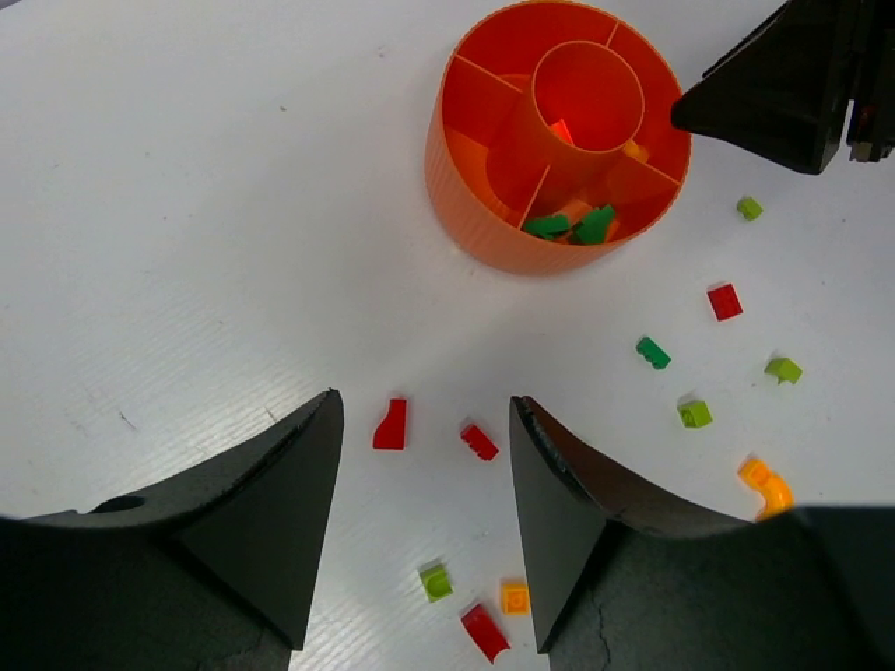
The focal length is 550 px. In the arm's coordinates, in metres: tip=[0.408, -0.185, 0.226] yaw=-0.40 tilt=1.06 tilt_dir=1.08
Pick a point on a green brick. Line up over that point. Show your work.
Green brick: at (694, 413)
Where the gripper would land: (387, 420)
Error right in the picture: about 0.214 m
Error up in the picture: about 0.007 m
Picture right, in the arm's axes = (cos(yaw), sin(yaw)) = (cos(-0.40), sin(-0.40)) = (0.921, -0.389)
Picture up, in the arm's axes = (-sin(yaw), cos(yaw)) = (0.389, 0.921)
Move = error right * picture right + error up * picture up = 0.214 * (0.921, -0.389) + 0.007 * (0.389, 0.921) = (0.200, -0.077) m
New position = tip + move = (0.408, -0.185) + (0.200, -0.077) = (0.608, -0.262) m
Length of the move = sqrt(0.200^2 + (-0.077)^2) = 0.214 m
Already lined up (within 0.02 m)? 0.214 >= 0.02, so no
